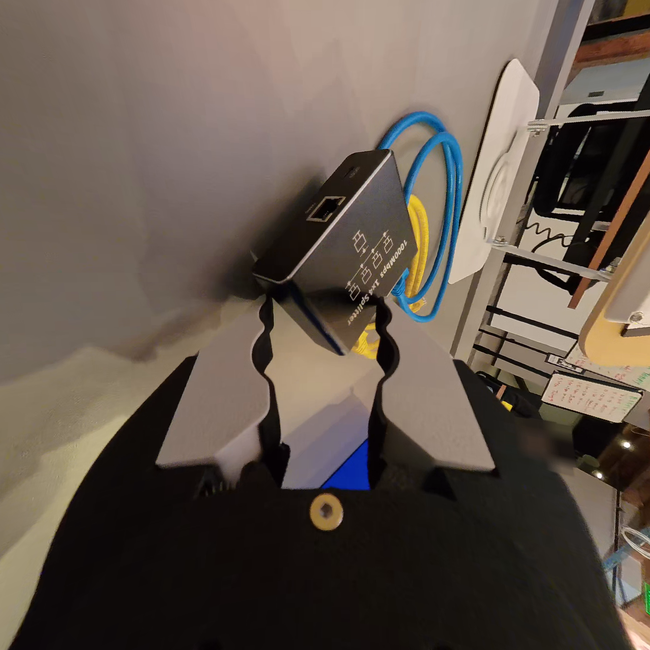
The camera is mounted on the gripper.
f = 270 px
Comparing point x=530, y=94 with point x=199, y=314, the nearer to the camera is point x=199, y=314.
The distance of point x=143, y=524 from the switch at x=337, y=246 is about 106 mm.
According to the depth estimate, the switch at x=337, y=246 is 118 mm from the camera.
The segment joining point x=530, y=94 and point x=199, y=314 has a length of 445 mm.
